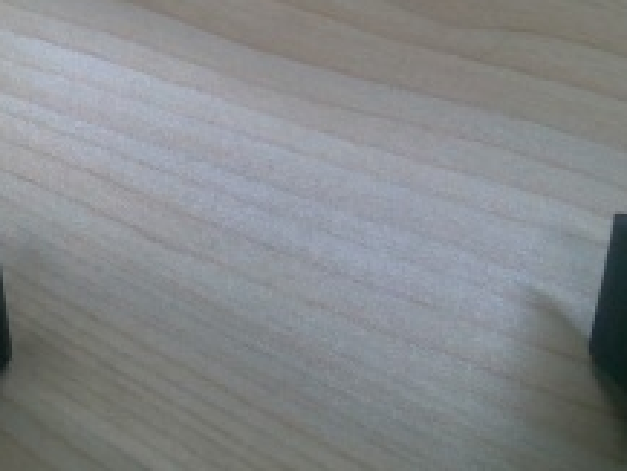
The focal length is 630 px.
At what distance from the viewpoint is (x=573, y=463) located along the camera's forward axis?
0.114 metres

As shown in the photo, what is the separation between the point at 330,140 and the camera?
143 mm

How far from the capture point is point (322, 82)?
0.493 feet

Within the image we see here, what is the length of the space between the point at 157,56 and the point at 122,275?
5.9 centimetres

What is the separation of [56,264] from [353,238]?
61 mm

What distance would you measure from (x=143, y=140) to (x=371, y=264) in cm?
5.8

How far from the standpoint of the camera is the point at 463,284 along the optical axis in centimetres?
12.7

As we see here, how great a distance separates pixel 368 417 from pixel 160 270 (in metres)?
0.048

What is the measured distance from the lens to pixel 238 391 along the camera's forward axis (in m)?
0.114

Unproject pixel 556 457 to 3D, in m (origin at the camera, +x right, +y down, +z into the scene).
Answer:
(0.040, 0.037, 0.114)

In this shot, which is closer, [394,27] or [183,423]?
[183,423]

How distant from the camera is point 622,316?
0.090 meters

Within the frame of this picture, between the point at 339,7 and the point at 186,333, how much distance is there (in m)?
0.094

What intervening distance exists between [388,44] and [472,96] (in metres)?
0.024

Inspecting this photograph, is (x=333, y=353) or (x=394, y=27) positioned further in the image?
(x=394, y=27)

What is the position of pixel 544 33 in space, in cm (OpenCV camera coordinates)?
(5.7, -5.0, 16.0)

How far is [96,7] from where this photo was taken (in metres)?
0.155

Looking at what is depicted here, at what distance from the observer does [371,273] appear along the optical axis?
0.418 ft

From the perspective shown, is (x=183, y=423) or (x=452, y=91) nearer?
(x=183, y=423)

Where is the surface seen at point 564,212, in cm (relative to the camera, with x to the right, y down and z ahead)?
(5.2, -0.5, 13.7)

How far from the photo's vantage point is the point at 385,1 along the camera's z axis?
0.535ft
